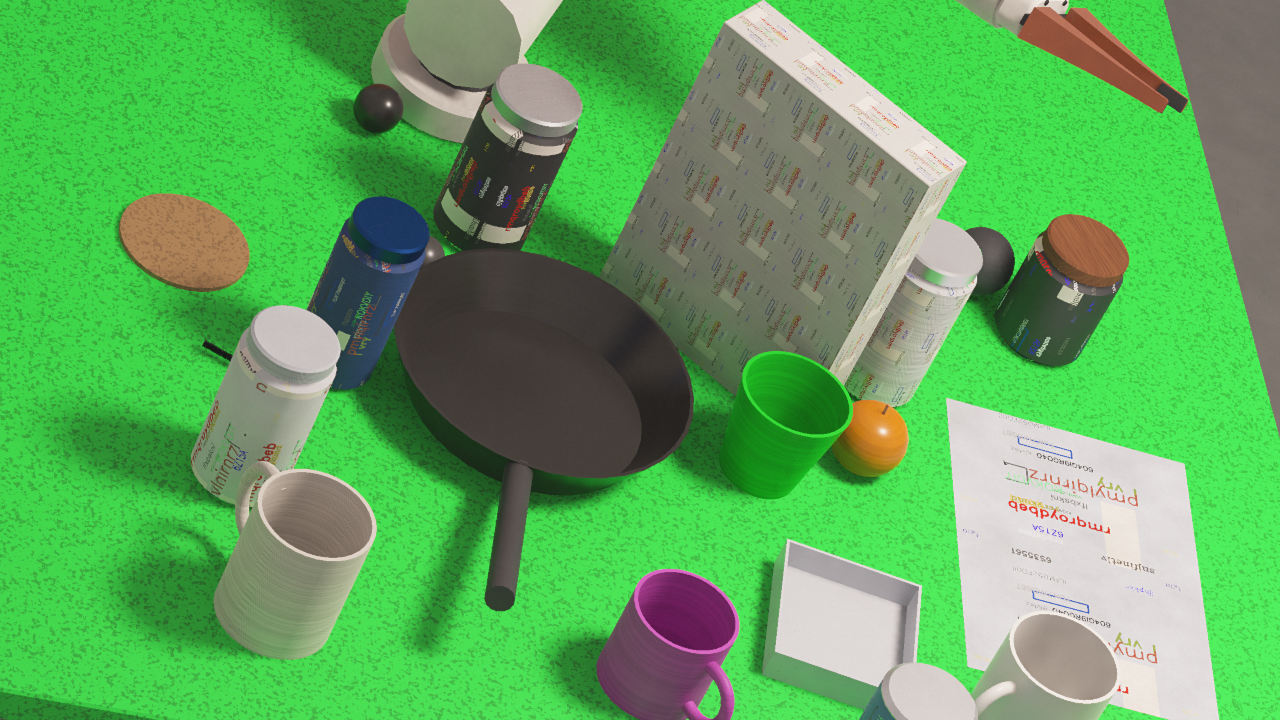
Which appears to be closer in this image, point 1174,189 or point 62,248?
point 62,248

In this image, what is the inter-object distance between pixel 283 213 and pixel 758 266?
0.368 metres

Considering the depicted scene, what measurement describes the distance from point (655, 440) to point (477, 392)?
140 mm

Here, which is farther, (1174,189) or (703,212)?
(1174,189)

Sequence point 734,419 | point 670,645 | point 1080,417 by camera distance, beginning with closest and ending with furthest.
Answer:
point 670,645 → point 734,419 → point 1080,417

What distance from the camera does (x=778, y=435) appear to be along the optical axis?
11.176 feet

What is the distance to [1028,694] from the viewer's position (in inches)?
129.14

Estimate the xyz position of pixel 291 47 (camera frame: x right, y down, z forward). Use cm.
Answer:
(-28.0, -25.1, 364.9)

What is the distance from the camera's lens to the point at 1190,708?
3.471m

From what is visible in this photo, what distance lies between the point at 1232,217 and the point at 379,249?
82.03 inches

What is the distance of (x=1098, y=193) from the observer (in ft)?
12.819

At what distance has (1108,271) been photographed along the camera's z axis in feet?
11.967

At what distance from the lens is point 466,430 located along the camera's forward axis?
133.57 inches

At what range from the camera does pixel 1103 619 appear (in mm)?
3509

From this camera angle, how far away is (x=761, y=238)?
3462 millimetres

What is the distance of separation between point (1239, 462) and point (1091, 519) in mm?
185

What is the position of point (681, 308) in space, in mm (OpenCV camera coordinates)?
(32, -40, 3536)
